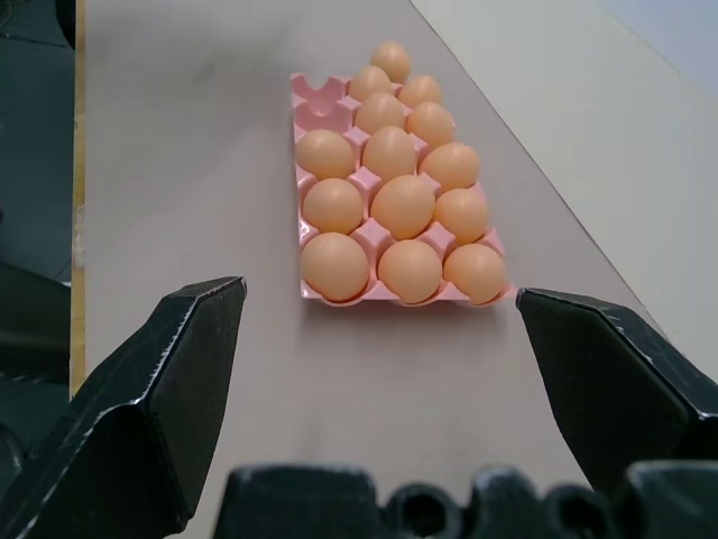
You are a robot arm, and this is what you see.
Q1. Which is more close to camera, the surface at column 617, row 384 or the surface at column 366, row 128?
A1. the surface at column 617, row 384

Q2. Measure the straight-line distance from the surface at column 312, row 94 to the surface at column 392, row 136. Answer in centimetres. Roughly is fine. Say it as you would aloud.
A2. eleven centimetres

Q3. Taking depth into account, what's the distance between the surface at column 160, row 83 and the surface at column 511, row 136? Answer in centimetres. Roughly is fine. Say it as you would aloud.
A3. thirty-four centimetres

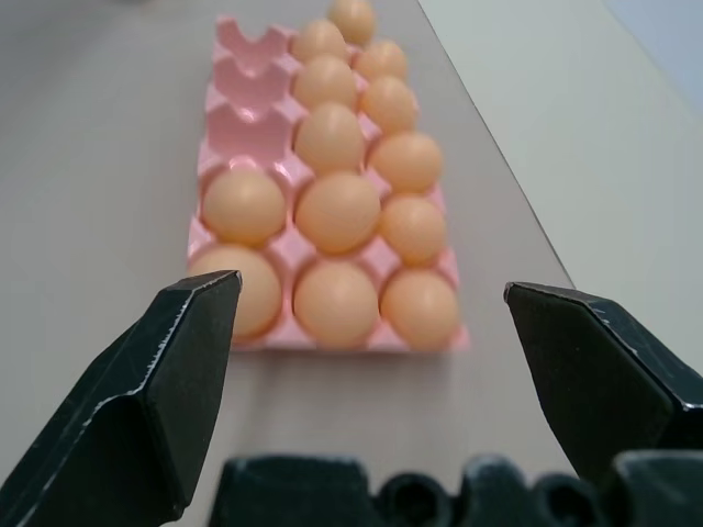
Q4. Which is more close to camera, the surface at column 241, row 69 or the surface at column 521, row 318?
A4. the surface at column 521, row 318

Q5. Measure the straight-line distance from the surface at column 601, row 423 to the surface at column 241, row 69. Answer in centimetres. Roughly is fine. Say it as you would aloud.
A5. twenty-nine centimetres

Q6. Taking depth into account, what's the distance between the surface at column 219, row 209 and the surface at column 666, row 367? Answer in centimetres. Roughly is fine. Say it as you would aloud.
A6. eighteen centimetres

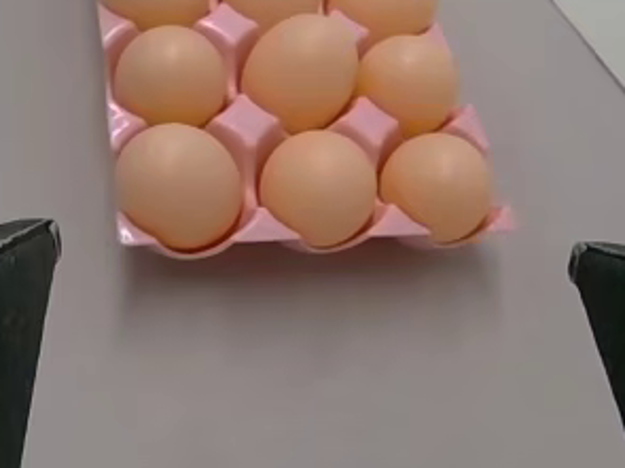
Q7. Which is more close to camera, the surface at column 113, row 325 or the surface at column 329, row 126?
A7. the surface at column 113, row 325

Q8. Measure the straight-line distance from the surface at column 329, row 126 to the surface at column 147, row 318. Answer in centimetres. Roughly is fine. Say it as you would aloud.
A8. ten centimetres

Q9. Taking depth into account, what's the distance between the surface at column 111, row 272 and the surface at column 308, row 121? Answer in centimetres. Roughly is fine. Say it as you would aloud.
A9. nine centimetres

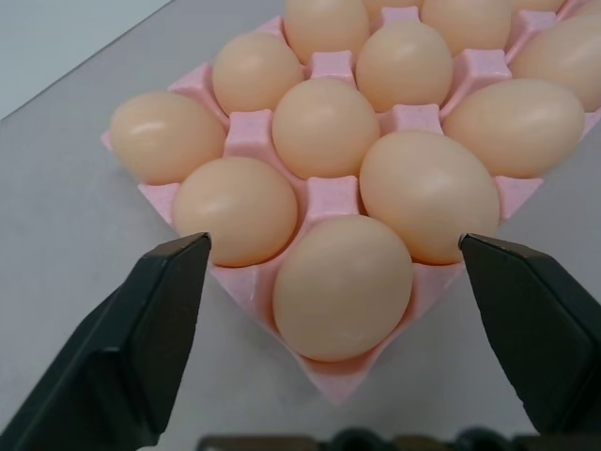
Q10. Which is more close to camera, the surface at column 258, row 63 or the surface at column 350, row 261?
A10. the surface at column 350, row 261

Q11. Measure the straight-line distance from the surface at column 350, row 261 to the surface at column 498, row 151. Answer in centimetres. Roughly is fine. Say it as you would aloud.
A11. seven centimetres

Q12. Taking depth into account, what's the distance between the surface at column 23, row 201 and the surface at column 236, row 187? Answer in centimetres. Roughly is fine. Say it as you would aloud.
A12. twelve centimetres

